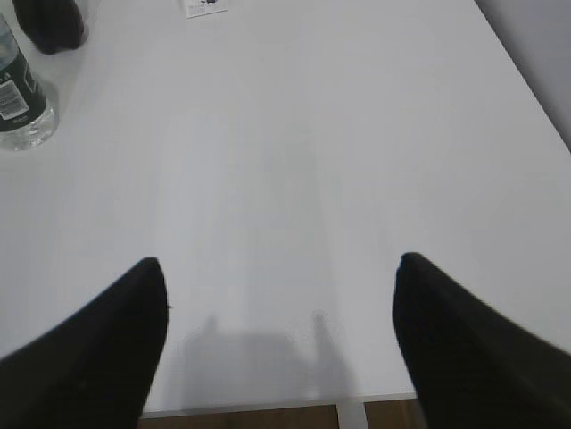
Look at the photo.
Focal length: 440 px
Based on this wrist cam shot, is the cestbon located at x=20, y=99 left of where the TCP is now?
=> yes
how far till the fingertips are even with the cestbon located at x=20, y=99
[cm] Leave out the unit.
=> 23.8
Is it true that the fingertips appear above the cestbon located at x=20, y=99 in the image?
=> no
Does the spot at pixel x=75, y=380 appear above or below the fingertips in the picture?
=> below
